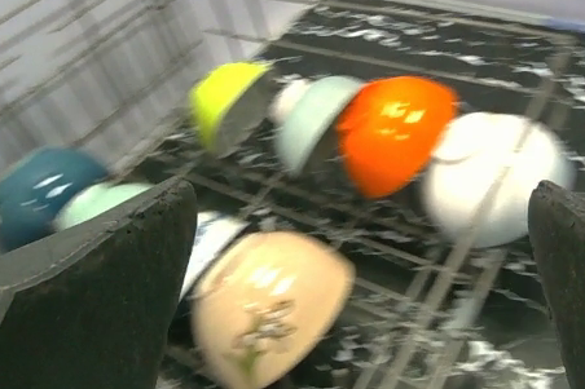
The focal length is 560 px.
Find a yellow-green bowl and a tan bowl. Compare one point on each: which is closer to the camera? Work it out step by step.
Yellow-green bowl: at (232, 97), depth ≈ 55.1 cm
Tan bowl: at (271, 292), depth ≈ 35.5 cm
Comparison: 35.5 < 55.1
Answer: tan bowl
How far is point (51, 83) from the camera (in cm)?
59.4
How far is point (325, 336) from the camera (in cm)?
47.9
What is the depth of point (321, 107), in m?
0.490
